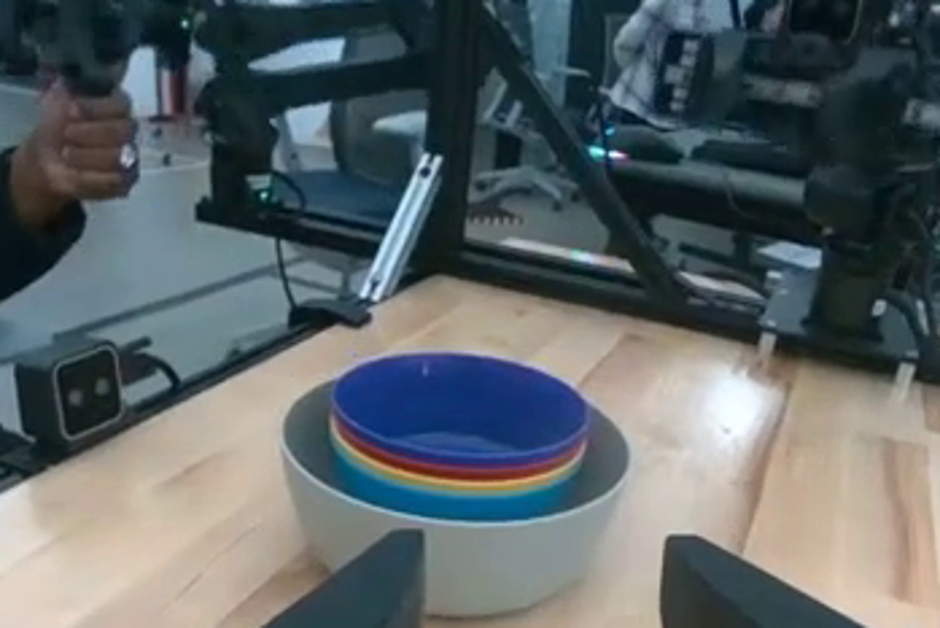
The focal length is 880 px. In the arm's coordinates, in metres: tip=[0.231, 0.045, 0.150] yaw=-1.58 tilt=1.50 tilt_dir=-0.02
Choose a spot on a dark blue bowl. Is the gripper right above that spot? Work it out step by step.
Dark blue bowl: pixel (456, 411)
Going straight down, the gripper lands: below the picture
Offset right in the picture: about -0.009 m
Offset up in the picture: about 0.308 m
Picture right, in the arm's axes = (cos(yaw), sin(yaw)) = (cos(-1.58), sin(-1.58)) = (-0.009, -1.000)
Picture up, in the arm's axes = (-sin(yaw), cos(yaw)) = (1.000, -0.009)
Move = offset right * picture right + offset up * picture up = -0.009 * (-0.009, -1.000) + 0.308 * (1.000, -0.009) = (0.308, 0.006) m
New position = tip + move = (0.231, 0.045) + (0.308, 0.006) = (0.539, 0.051) m
Length of the move = sqrt(0.308^2 + 0.006^2) = 0.308 m
Lined up (within 0.02 m)? 0.308 >= 0.02, so no
